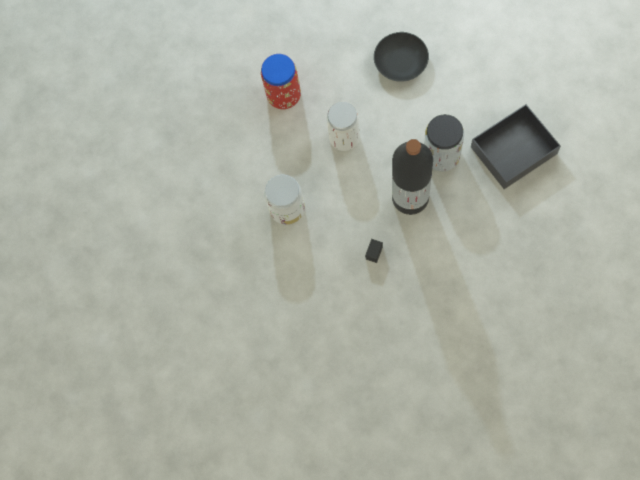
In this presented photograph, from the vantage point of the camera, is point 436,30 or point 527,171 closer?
point 527,171

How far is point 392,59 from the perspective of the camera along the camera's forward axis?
2.439 m

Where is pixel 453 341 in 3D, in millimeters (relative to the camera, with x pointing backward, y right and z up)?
(-2222, 300, -228)

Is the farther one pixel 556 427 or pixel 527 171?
pixel 527 171

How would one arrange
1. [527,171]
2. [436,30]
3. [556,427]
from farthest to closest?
1. [436,30]
2. [527,171]
3. [556,427]

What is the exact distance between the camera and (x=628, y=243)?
7.424 feet

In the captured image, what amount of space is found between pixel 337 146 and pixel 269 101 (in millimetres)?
208

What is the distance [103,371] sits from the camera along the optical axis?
2.254 metres

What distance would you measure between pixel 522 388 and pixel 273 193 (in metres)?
0.702

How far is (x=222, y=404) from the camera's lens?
2.213 meters

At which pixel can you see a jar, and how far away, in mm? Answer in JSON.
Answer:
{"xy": [284, 199], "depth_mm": 2219}

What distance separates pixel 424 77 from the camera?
242.3cm

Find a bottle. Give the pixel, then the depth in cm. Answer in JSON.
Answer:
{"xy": [411, 177], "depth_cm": 209.5}

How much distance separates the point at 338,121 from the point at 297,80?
0.164m

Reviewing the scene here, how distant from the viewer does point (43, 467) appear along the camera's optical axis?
7.210 ft

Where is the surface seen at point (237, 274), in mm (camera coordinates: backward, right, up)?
(-2303, -192, -80)

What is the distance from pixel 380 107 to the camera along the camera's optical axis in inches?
94.76

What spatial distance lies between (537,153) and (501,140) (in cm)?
9.0

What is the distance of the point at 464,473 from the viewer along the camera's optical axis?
2133mm
